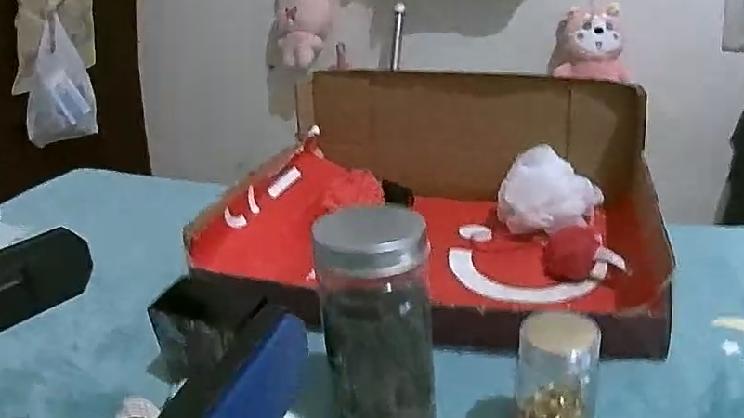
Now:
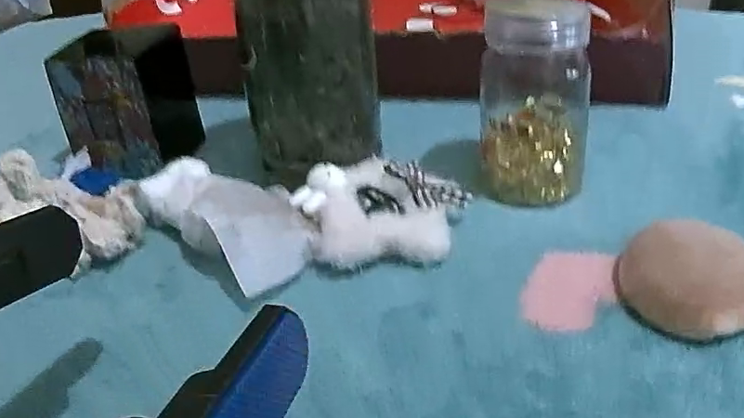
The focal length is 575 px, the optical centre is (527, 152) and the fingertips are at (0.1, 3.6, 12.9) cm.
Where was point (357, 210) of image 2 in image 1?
out of view
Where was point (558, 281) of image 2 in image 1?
out of view
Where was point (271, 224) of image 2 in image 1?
out of view
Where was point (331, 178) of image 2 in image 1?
out of view
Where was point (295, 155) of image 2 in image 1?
[371, 415]
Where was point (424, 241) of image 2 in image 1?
out of view
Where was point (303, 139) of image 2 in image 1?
[377, 401]
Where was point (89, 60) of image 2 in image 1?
[193, 322]
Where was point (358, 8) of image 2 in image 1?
[422, 323]
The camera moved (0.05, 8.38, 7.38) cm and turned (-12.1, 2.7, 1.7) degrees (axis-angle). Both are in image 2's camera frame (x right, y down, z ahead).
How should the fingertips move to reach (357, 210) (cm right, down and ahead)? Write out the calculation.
In image 1: out of view, so can't triangulate
Depth by eye ≈ 19.8 cm
Right of the camera = (x − centre x) × depth / focal length = (357 − 527) × 19.8 / 575 = -5.9 cm
Down from the camera = (y − centre y) × depth / focal length = (210 − 152) × 19.8 / 575 = 2.0 cm
Offset = (right, down, depth) − fingertips = (-5.9, 2.0, 19.8) − (0.1, 3.6, 12.9) = (-6.0, -1.6, 6.9) cm
Between the fingers? no
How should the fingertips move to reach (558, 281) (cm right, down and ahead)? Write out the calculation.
In image 1: out of view, so can't triangulate
Depth by eye ≈ 19.1 cm
Right of the camera = (x − centre x) × depth / focal length = (558 − 527) × 19.1 / 575 = 1.0 cm
Down from the camera = (y − centre y) × depth / focal length = (281 − 152) × 19.1 / 575 = 4.3 cm
Offset = (right, down, depth) − fingertips = (1.0, 4.3, 19.1) − (0.1, 3.6, 12.9) = (0.9, 0.7, 6.2) cm
Between the fingers? no
